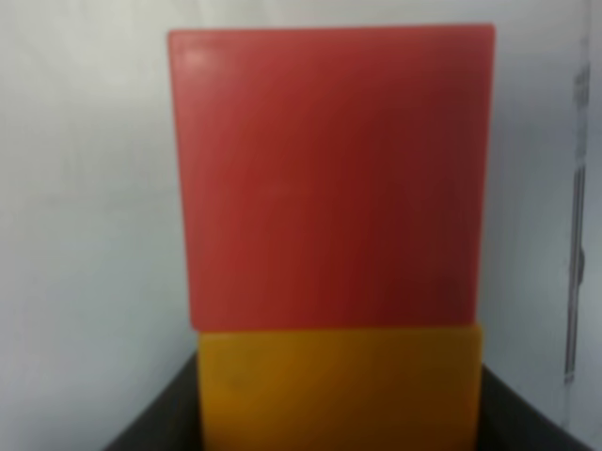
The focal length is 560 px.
From the red cube at pixel x=329, y=178 to the orange cube at pixel x=339, y=385 it is 32mm.
The additional distance from the camera to the spot at pixel x=592, y=355, beyond the red cube at pixel x=329, y=178, is 46mm.
Measured point to point, the spot at pixel x=304, y=431 and the spot at pixel x=592, y=355 are 72mm apart.
Of the pair the spot at pixel x=42, y=331 and the orange cube at pixel x=339, y=385, the one farther out is the spot at pixel x=42, y=331.
The spot at pixel x=304, y=431 appears at a camera distance of 89mm.
